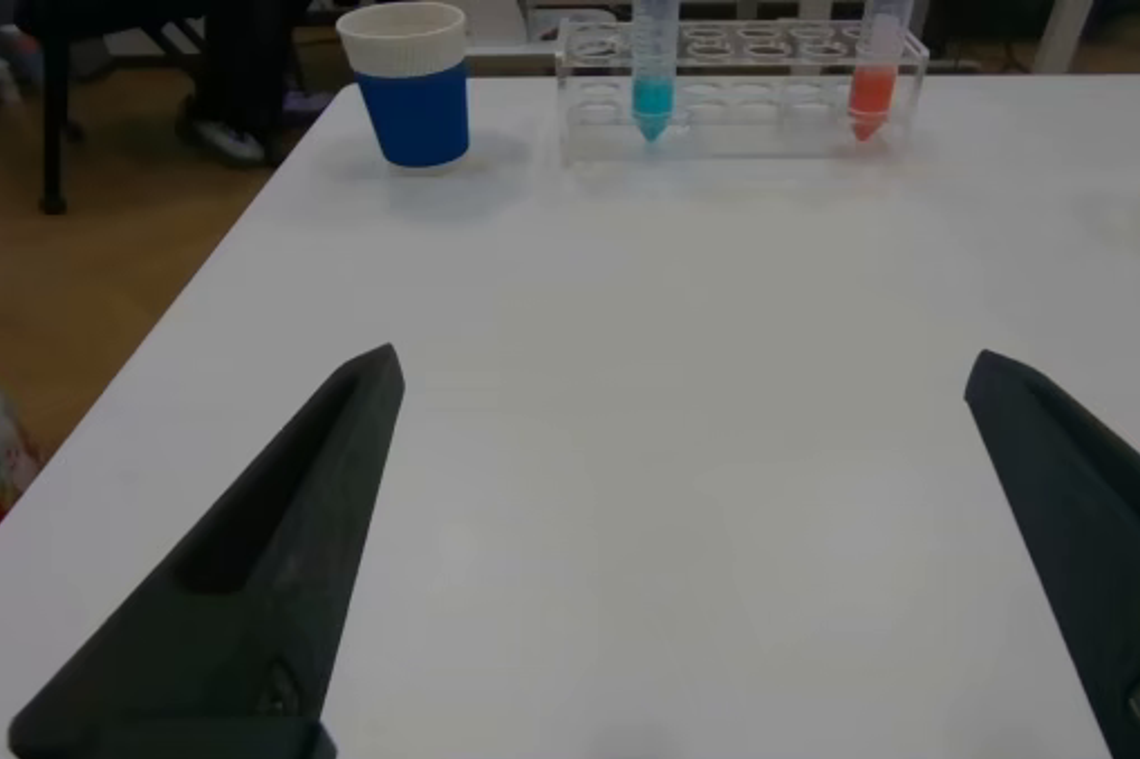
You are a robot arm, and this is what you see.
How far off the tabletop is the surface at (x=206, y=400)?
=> ~0.0 cm.
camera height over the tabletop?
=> ~22.6 cm.
